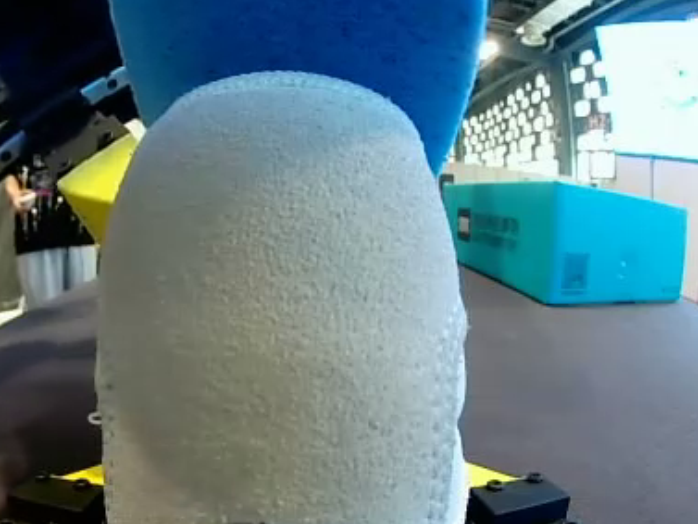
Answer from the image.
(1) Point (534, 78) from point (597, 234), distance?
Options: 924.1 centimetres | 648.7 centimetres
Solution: 648.7 centimetres
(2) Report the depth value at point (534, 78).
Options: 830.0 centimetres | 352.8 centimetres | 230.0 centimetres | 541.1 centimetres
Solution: 541.1 centimetres
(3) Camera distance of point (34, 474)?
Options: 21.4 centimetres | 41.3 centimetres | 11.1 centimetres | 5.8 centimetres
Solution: 11.1 centimetres
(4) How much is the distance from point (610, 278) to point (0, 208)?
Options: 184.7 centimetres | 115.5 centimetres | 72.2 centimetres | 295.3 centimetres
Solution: 295.3 centimetres
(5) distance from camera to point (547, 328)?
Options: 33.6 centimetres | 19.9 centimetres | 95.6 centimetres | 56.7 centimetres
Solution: 33.6 centimetres
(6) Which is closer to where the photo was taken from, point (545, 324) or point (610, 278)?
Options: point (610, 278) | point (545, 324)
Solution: point (545, 324)
